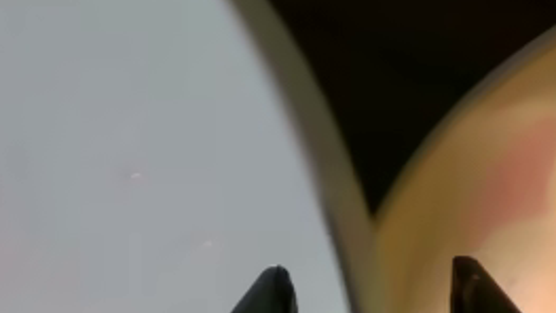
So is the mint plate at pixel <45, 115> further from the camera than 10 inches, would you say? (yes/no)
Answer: No.
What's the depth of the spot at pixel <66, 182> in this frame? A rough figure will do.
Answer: Estimated at 7 inches.
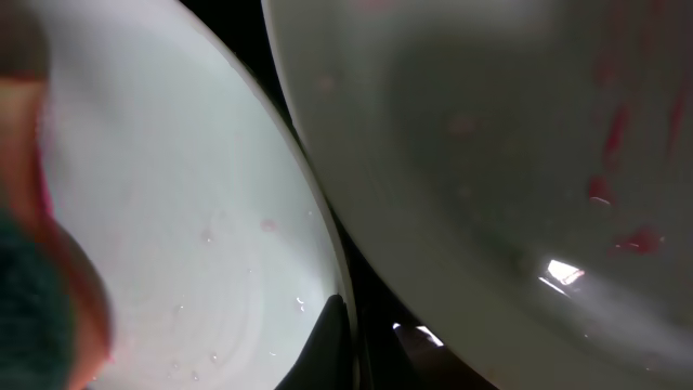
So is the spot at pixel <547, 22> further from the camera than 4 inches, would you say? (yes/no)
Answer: No.
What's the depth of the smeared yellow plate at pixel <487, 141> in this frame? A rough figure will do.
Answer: Estimated at 3 inches.
